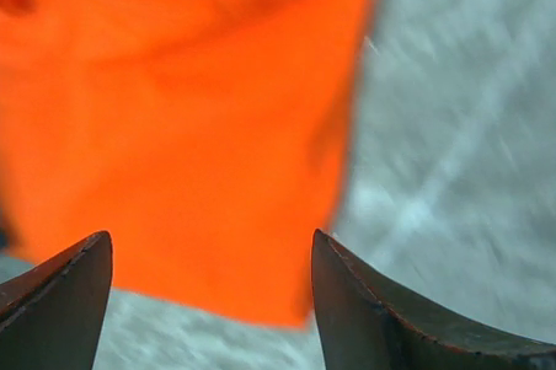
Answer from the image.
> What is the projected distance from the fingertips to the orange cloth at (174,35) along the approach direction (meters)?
Around 0.112 m
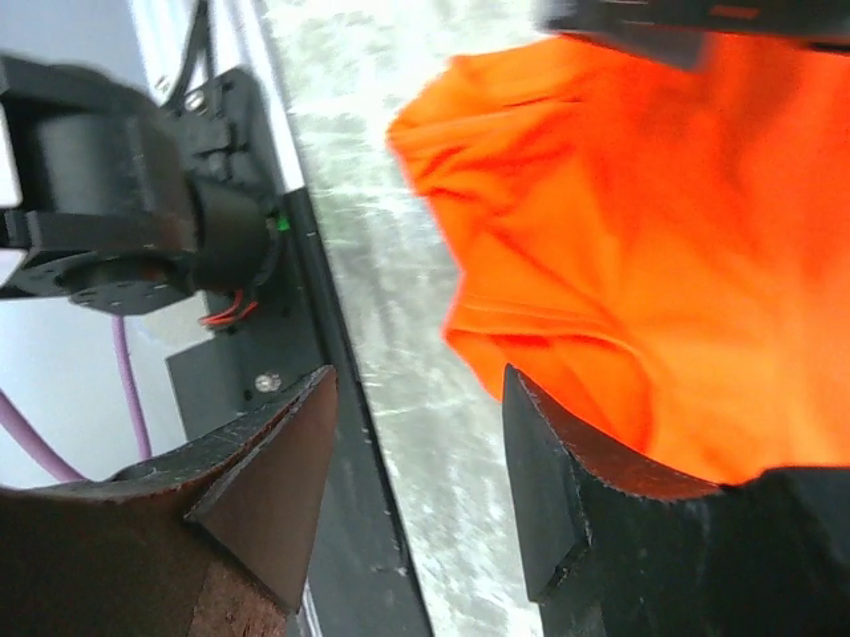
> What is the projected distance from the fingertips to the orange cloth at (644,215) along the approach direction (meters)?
Around 0.102 m
